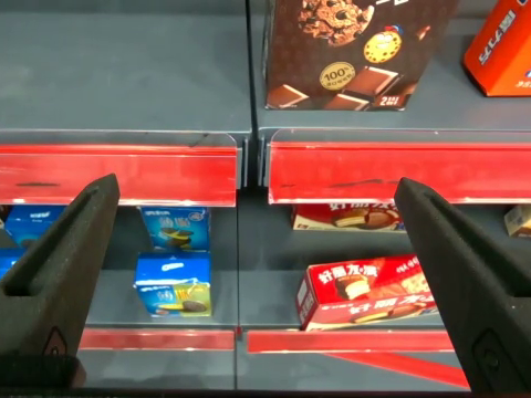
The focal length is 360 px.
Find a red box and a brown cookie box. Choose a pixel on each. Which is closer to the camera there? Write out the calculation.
Red box: pixel (354, 292), depth ≈ 48.1 cm
Brown cookie box: pixel (308, 54), depth ≈ 19.6 cm
Comparison: 19.6 < 48.1
Answer: brown cookie box
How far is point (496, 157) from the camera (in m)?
0.219
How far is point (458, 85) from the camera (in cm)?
24.5
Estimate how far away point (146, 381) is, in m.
0.611
